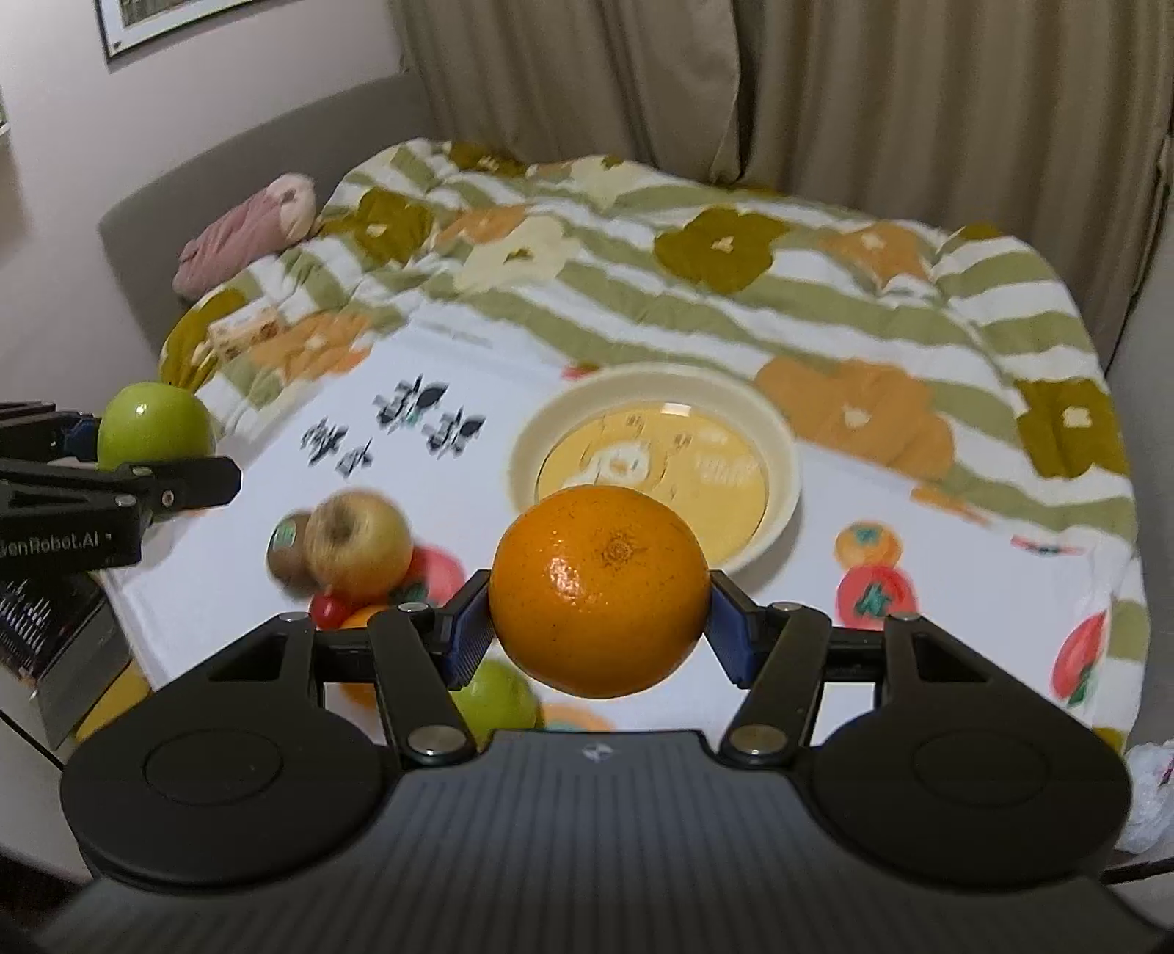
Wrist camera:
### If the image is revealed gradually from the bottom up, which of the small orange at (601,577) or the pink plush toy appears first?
the small orange

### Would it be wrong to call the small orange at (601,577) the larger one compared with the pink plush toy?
yes

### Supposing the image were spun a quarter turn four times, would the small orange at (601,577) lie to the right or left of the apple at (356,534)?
right

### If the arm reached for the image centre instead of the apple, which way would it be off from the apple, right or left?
right

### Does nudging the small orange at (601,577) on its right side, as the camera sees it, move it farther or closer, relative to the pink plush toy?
closer

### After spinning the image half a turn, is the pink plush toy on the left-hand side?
no

